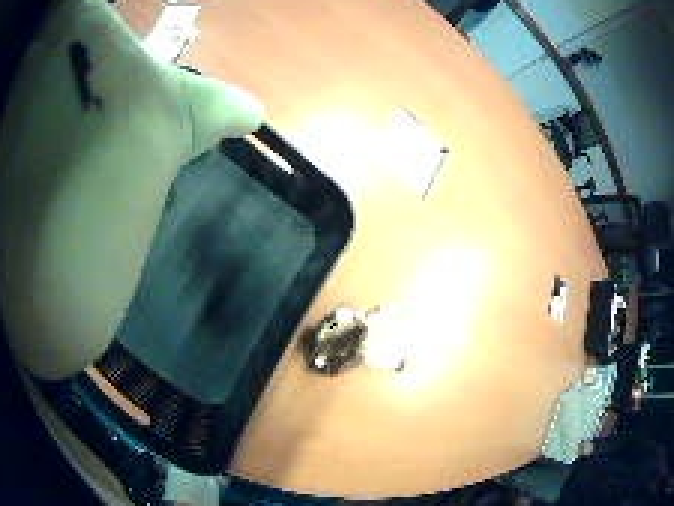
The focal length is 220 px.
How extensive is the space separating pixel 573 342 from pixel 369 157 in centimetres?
117.4

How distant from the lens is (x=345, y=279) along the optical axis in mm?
360

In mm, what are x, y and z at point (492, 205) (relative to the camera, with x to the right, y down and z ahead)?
(398, -117, 476)

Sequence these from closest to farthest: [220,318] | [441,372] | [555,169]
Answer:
[220,318], [441,372], [555,169]

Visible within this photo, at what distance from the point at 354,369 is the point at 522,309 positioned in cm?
50.7

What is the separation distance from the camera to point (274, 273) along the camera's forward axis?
32.8 cm

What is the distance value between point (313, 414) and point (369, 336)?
0.591ft

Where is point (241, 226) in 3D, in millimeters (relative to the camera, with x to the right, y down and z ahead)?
(-138, -35, 317)

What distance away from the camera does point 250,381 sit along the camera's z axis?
255mm

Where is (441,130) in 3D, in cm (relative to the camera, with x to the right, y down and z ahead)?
(24.0, -29.2, 44.1)

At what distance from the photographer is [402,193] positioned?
398 mm

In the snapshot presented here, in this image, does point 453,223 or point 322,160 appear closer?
point 322,160

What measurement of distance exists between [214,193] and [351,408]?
1.303 feet

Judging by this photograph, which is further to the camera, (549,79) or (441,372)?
(549,79)

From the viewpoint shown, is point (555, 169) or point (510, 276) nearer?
point (510, 276)

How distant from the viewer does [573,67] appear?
0.828 metres

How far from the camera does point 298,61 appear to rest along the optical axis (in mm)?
349

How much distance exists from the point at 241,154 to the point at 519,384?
0.866 meters

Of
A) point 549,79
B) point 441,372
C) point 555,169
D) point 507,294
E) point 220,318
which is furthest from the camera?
point 549,79

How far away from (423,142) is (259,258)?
39.7 centimetres

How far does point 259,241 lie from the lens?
1.062 ft

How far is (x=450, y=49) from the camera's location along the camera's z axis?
1.602 ft

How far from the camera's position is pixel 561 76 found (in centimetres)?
100.0
